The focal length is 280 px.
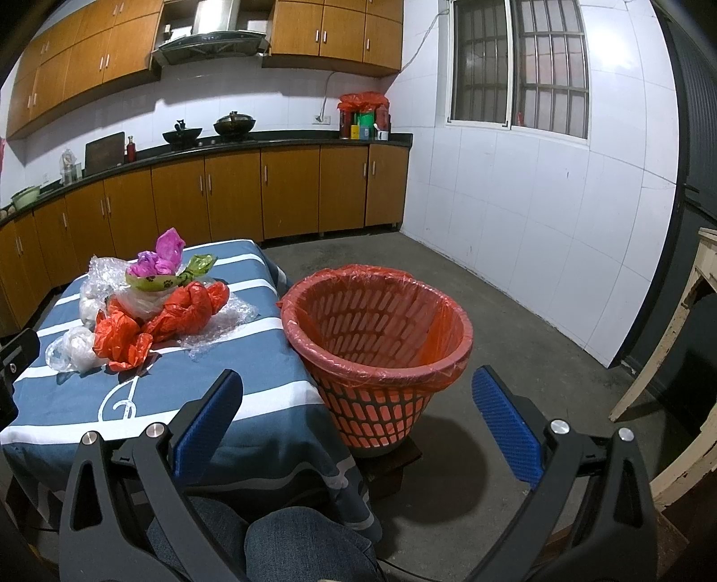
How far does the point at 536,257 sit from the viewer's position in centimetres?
126.8

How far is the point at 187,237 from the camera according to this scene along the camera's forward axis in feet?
5.211

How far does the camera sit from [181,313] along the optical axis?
31.1cm

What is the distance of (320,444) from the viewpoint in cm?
25.5

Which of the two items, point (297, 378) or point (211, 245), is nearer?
point (297, 378)

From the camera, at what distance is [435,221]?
6.455 feet

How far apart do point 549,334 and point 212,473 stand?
4.879ft

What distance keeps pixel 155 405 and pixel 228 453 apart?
10.4 centimetres

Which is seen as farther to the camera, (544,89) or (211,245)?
(544,89)

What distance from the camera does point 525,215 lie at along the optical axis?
128.1cm

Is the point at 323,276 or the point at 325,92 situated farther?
the point at 325,92

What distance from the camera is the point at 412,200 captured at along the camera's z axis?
2.146 m

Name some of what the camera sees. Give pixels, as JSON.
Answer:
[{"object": "red mesh bin", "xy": [376, 334]}]

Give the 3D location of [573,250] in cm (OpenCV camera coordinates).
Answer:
(106.6, -19.8, 105.0)

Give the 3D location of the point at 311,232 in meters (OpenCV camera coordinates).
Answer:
(-0.345, -0.438, 2.008)

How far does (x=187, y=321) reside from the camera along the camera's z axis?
0.311 meters

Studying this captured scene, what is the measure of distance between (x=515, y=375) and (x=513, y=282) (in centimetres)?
69.8

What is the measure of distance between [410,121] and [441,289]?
1.445m
